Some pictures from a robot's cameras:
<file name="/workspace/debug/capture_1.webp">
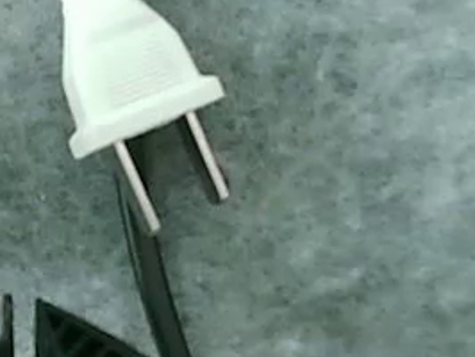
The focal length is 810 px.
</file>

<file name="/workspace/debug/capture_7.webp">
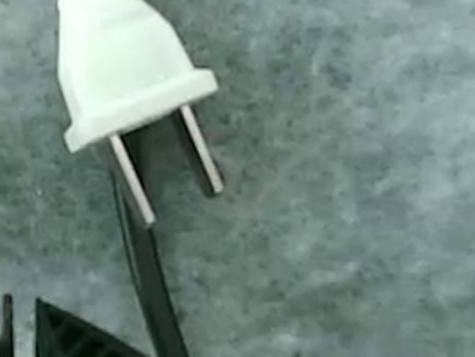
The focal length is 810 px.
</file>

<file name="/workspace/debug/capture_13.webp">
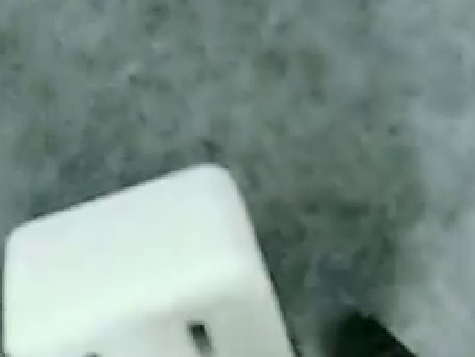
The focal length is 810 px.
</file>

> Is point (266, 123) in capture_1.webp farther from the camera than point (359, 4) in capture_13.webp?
Yep.
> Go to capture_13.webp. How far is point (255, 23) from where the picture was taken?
Roughly 8.1 centimeters.
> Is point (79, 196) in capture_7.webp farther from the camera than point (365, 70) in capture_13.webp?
Yep.
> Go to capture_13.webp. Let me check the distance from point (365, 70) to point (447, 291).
Roughly 3.2 centimeters.
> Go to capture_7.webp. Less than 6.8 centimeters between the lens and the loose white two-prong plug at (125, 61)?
Nope.
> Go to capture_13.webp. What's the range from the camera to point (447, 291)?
Roughly 10.2 centimeters.
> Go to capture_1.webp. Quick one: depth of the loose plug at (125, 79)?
Roughly 10.3 centimeters.
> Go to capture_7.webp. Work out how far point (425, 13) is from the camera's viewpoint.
Roughly 12.0 centimeters.
